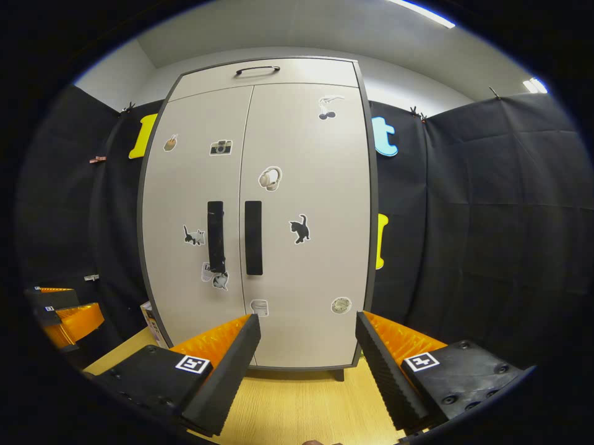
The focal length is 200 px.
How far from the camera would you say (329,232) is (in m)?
0.368

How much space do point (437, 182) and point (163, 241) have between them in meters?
1.165

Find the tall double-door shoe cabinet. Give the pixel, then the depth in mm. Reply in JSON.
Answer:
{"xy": [255, 222], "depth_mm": 338}

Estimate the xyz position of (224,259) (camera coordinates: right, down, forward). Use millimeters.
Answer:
(-145, 83, 373)

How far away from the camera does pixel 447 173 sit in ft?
2.521

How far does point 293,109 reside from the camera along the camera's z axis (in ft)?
1.173

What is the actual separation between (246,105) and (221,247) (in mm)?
344

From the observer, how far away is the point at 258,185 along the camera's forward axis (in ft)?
1.200

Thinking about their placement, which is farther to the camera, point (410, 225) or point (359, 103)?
point (410, 225)

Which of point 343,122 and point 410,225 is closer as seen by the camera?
point 343,122

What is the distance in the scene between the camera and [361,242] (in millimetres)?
368

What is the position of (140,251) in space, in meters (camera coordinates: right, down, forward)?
(-0.382, 0.077, 0.367)

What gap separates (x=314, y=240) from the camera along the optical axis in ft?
1.211

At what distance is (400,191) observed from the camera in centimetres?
89.6

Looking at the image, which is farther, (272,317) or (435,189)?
(435,189)

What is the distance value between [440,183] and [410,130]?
15.26 inches

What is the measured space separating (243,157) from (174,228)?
0.731 feet

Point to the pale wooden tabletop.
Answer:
(292,408)

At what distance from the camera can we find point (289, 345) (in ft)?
1.261
